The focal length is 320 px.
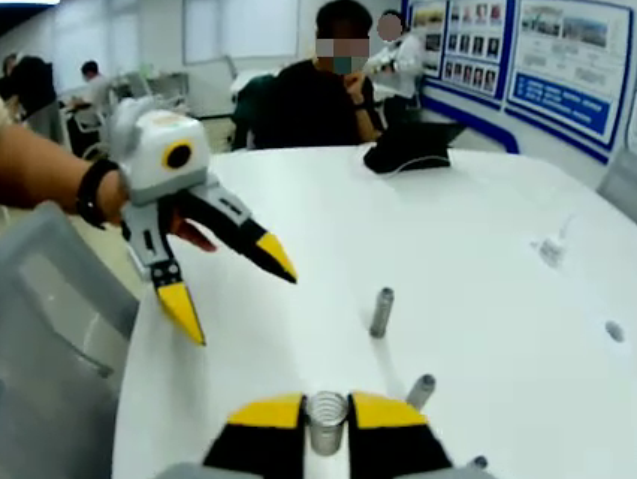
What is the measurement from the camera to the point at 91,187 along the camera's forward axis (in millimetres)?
252

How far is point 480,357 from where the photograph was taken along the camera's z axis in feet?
0.897

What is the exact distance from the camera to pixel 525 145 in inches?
87.14

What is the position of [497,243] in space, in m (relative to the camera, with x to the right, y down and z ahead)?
(0.285, 0.005, 0.446)

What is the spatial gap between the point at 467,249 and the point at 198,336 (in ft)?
1.271

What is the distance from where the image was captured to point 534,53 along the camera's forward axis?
179.9cm

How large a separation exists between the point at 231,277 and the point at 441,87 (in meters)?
3.780

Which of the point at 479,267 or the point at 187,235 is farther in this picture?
the point at 479,267

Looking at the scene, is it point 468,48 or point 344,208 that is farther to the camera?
point 468,48

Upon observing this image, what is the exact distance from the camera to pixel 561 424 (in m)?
0.193

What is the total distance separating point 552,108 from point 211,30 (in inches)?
163.30

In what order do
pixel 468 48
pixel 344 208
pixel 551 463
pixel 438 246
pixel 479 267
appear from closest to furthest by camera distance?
pixel 551 463 → pixel 479 267 → pixel 438 246 → pixel 344 208 → pixel 468 48

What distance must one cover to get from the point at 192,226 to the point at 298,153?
0.476 metres

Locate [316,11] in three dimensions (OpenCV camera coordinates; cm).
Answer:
(-6.0, -322.3, 360.4)

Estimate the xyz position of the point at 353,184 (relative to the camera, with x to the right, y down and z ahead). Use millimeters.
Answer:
(67, -105, 595)

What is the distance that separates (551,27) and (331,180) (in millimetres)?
2532

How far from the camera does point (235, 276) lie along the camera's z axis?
0.368m

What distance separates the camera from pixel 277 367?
266 millimetres

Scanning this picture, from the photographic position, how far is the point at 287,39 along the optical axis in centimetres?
377.1

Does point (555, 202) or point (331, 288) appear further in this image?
point (555, 202)

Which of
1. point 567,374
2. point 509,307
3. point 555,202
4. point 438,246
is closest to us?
point 567,374

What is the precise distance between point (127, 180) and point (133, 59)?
478.6 centimetres

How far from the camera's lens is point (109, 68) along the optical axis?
335.1 cm
